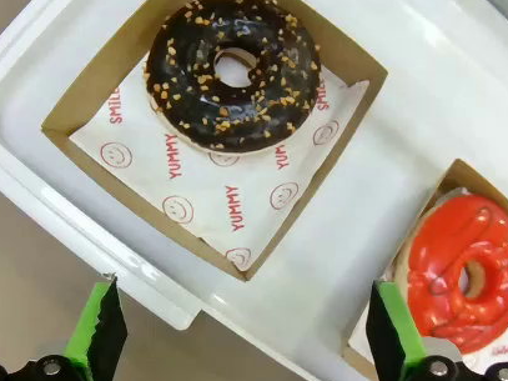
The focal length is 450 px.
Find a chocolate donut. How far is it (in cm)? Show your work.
Position in the image: (226, 119)
Edge pixels: (150, 54), (316, 91)
Size in pixels = √((316 − 150)² + (91 − 54)²) = 170 px
Actual size ≈ 8.9 cm
Depth = focal length × actual size / size in pixels = 450 × 8.9 / 170 = 23.6 cm
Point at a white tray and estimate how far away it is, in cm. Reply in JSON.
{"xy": [473, 94], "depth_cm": 28.4}
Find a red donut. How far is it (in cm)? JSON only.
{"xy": [467, 232], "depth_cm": 22.5}
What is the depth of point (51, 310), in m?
0.231
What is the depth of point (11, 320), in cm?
22.7
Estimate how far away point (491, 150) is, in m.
0.279
